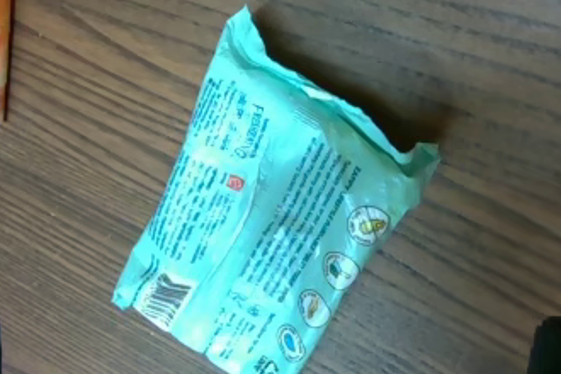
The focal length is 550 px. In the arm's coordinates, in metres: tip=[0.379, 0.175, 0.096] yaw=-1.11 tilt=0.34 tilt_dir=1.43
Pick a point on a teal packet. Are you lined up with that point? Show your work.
Teal packet: pixel (294, 186)
Where the gripper would land: (337, 207)
Gap right in the picture ≈ -0.014 m
Gap up in the picture ≈ 0.004 m
Picture right, in the arm's axes = (cos(yaw), sin(yaw)) = (cos(-1.11), sin(-1.11)) = (0.445, -0.896)
Picture up, in the arm's axes = (-sin(yaw), cos(yaw)) = (0.896, 0.445)
Move = gap right · picture right + gap up · picture up = -0.014 · (0.445, -0.896) + 0.004 · (0.896, 0.445) = (-0.003, 0.014) m
Goal = tip + move = (0.379, 0.175) + (-0.003, 0.014) = (0.376, 0.189) m
Length of the move = √((-0.003)² + 0.014²) = 0.014 m
Lined up (within 0.02 m)? 0.014 < 0.02, so yes
